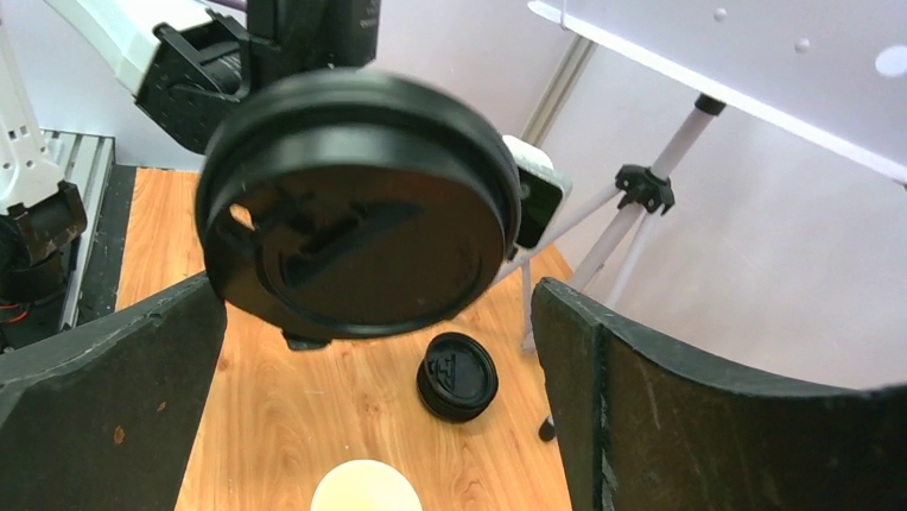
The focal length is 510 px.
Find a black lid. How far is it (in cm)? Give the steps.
Location: (457, 374)
Opposite edges: (439, 416), (476, 341)
Size in pixels = √((476 − 439)² + (416 − 341)²) = 84 px
Real size ≈ 10.1 cm
Depth = focal length × real size / size in pixels = 510 × 10.1 / 84 = 61.3 cm
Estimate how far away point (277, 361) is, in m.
0.59
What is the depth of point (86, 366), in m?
0.08
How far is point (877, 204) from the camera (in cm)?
51.4
